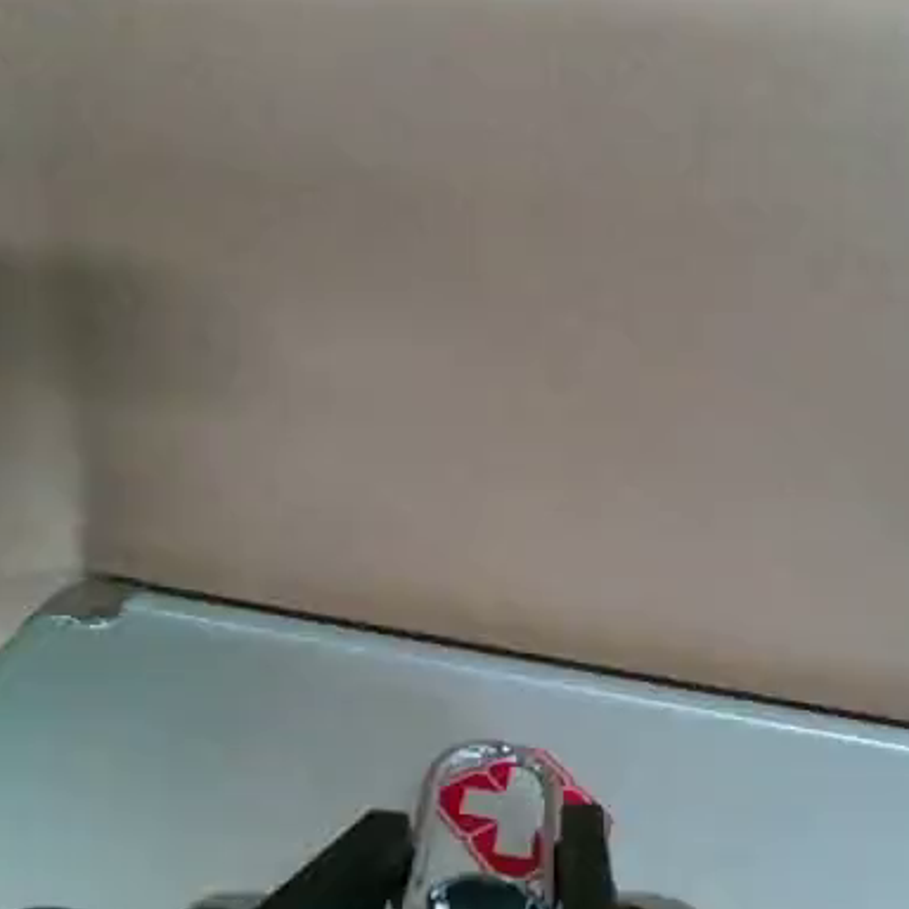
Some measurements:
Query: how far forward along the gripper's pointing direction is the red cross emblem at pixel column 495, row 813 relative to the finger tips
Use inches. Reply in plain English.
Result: The forward distance from the fingertips along the tool axis to the red cross emblem at pixel column 495, row 813 is 0.6 in.
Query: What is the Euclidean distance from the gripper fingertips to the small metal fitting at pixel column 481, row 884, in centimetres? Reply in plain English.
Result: The distance separating the small metal fitting at pixel column 481, row 884 from the fingertips is 1.7 cm.
